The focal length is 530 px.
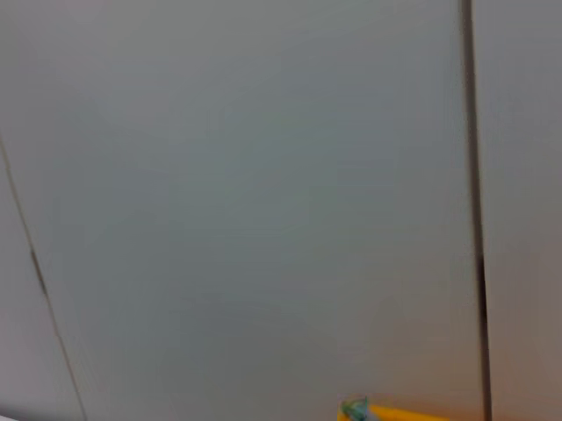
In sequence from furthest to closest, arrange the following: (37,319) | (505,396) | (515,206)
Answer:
(37,319) > (505,396) > (515,206)

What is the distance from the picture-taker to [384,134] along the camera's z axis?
0.34m

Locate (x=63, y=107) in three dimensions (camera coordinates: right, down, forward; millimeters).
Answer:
(-176, -83, 424)

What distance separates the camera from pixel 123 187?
16.70 inches

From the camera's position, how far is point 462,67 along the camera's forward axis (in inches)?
12.31

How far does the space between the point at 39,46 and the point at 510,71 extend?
1.114ft

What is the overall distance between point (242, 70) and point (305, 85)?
0.148 ft

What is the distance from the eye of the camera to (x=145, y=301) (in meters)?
0.46

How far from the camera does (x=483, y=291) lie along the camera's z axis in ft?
1.17

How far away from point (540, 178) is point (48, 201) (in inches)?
15.22

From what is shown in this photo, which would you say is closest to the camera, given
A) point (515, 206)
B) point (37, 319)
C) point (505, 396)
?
point (515, 206)

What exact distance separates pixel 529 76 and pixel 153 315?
1.109 ft

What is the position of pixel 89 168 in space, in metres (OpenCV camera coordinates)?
(-0.160, -0.035, 0.433)

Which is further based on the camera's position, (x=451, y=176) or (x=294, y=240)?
(x=294, y=240)

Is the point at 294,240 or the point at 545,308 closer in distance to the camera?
the point at 545,308

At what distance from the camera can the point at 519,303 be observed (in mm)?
346

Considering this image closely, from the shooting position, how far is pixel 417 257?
1.187 feet

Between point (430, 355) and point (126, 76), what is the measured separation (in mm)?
298

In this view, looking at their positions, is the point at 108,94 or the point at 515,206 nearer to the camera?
the point at 515,206

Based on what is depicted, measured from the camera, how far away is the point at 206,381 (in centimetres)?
45.1

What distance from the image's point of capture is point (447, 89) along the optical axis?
1.046 feet

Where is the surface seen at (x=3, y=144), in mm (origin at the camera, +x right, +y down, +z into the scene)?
(-246, -59, 467)

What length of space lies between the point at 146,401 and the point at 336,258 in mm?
245
